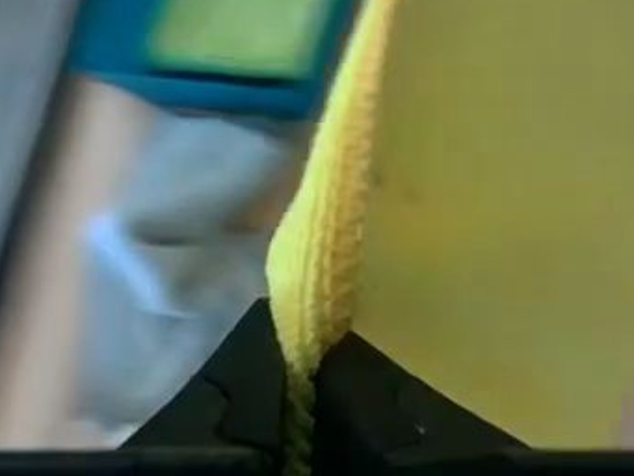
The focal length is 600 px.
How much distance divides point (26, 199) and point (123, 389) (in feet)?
0.638

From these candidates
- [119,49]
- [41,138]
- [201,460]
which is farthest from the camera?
[41,138]

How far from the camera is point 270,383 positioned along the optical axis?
73 mm

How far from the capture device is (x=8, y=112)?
5.863 ft

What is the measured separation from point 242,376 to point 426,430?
23 mm

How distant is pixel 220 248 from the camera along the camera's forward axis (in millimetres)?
410

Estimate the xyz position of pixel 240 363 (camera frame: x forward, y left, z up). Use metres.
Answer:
(0.077, 0.010, -0.016)

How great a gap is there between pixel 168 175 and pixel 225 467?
392 mm

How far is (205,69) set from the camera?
454 mm

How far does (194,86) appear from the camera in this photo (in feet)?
1.290

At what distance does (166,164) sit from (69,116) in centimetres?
14.8

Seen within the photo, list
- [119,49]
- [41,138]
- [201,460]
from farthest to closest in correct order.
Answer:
[41,138] > [119,49] > [201,460]

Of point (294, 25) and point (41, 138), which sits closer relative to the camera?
point (294, 25)

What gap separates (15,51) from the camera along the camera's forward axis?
1.840 metres

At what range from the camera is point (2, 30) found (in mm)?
1881

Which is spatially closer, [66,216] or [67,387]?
[67,387]

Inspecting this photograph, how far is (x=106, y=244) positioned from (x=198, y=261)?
0.070 metres

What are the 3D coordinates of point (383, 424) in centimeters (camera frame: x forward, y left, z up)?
(6.5, -0.7, -2.0)

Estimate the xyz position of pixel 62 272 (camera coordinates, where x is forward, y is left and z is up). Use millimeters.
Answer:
(468, 208, -28)

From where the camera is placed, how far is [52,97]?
512mm

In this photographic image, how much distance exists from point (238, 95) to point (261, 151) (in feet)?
0.139

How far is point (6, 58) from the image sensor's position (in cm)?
184.5
